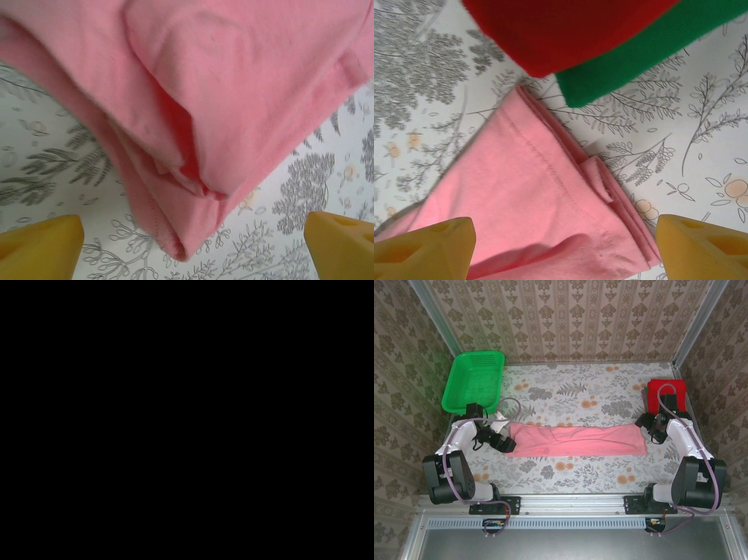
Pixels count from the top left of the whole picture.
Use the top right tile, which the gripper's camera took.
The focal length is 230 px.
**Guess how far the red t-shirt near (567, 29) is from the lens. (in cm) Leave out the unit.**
7.1

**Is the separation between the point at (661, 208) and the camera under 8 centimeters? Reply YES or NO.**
NO.

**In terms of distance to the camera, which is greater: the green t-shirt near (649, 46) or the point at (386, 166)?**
point at (386, 166)

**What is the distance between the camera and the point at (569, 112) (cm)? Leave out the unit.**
16.0

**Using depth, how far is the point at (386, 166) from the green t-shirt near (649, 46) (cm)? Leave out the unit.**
25.1

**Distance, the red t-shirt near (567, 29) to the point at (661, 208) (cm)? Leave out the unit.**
13.6

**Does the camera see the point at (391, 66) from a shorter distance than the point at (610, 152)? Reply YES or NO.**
NO.

